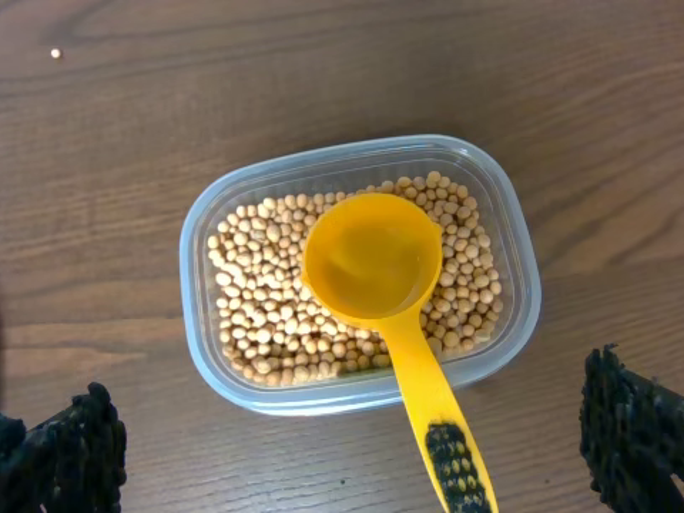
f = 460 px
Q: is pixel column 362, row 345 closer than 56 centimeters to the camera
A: yes
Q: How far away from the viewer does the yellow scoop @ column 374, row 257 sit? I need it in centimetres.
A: about 24 centimeters
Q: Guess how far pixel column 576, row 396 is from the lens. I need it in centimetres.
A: about 26 centimeters
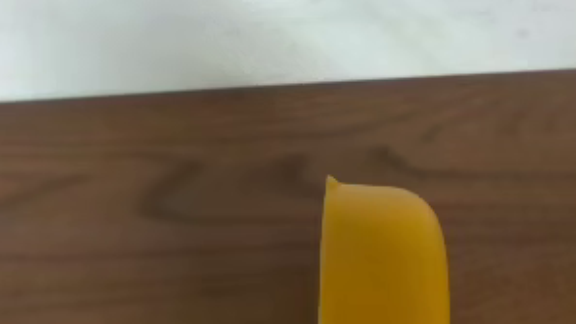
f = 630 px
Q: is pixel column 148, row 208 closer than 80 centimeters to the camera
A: yes
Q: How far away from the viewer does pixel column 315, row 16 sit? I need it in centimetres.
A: about 44 centimeters
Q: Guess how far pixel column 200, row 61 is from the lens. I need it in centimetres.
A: about 45 centimeters
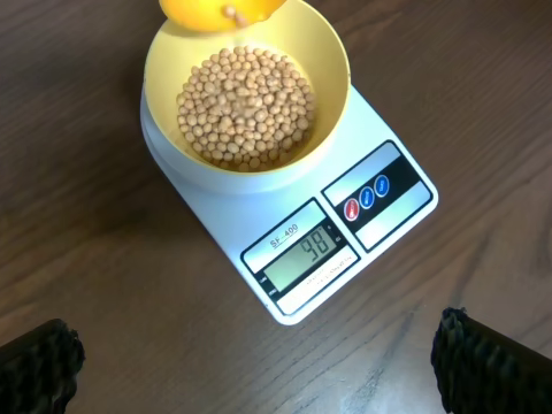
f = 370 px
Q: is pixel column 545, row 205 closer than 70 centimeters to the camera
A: yes
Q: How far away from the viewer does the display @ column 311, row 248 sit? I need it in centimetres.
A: about 26 centimeters
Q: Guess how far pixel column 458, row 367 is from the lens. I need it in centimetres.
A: about 9 centimeters
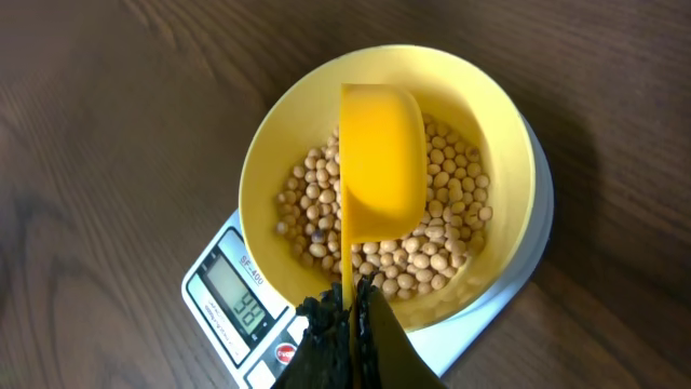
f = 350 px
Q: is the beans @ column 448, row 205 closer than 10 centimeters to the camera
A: no
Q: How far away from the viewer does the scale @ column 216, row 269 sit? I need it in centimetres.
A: about 23 centimeters
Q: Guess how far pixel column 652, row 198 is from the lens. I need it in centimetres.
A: about 18 centimeters
